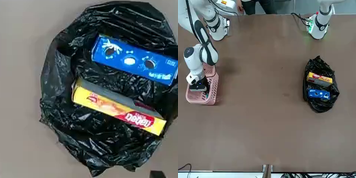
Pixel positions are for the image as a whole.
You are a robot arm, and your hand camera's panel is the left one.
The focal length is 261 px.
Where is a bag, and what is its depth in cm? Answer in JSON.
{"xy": [93, 140], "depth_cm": 59.7}
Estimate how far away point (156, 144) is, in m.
0.590
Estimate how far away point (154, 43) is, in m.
0.532
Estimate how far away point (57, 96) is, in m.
0.568
